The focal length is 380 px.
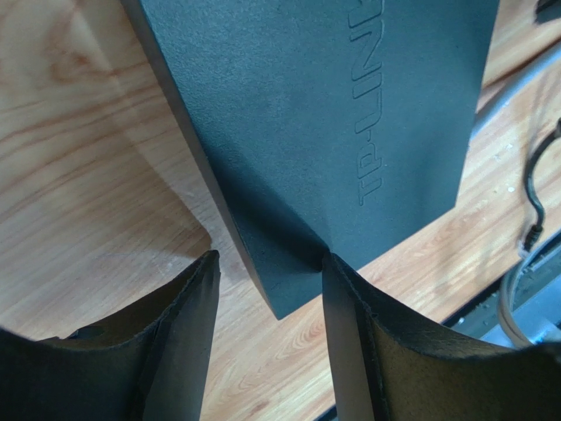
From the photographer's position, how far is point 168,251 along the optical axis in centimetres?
13.9

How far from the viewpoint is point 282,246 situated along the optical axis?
0.428 ft

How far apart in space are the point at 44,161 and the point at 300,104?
69 mm

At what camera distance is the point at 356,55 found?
0.100 metres

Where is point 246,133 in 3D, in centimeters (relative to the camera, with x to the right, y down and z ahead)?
(-0.9, -2.0, 9.8)

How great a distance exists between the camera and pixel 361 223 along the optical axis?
148 mm

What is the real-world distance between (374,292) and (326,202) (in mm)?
37

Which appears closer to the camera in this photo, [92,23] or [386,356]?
[386,356]

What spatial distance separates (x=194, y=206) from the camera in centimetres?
13.3

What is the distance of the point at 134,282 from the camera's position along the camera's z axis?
13.9 centimetres

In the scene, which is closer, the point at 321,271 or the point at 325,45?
the point at 325,45

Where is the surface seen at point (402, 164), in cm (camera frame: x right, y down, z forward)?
(4.5, -1.7, 14.0)

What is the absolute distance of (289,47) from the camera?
0.089 m

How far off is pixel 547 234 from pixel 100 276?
42.6 centimetres

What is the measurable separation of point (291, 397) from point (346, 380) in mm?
227

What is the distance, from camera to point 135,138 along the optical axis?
107 mm

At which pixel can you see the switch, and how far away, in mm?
(314, 132), 108 mm

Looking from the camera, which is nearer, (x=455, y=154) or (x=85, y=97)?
(x=85, y=97)
